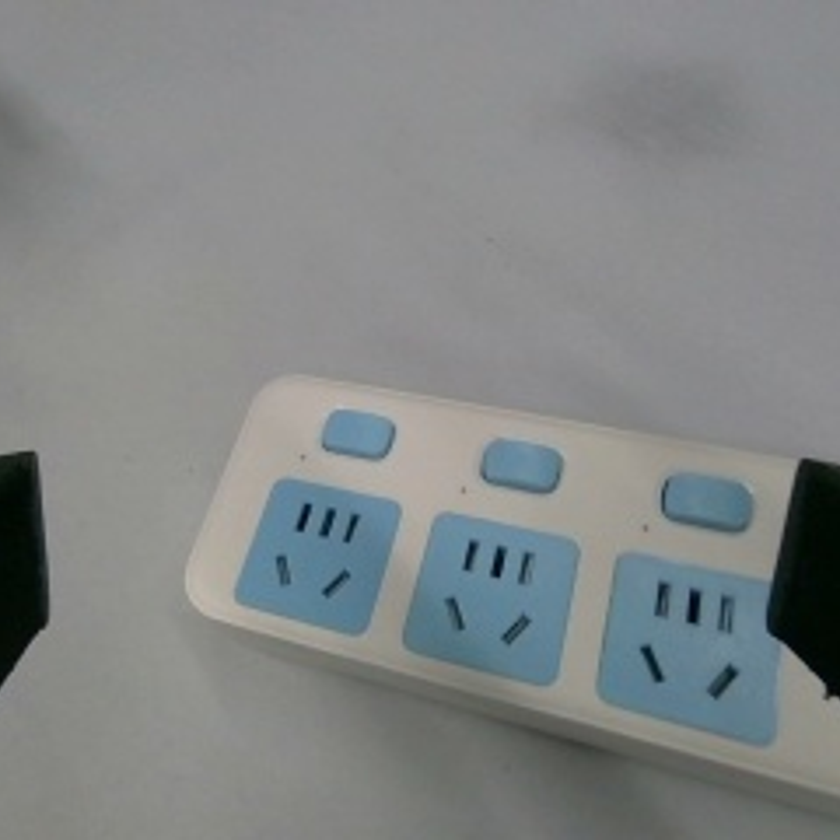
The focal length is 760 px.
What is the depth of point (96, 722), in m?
0.206
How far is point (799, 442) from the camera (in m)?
0.204
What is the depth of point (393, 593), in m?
0.176
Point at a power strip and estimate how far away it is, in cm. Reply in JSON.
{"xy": [516, 561], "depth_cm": 17.4}
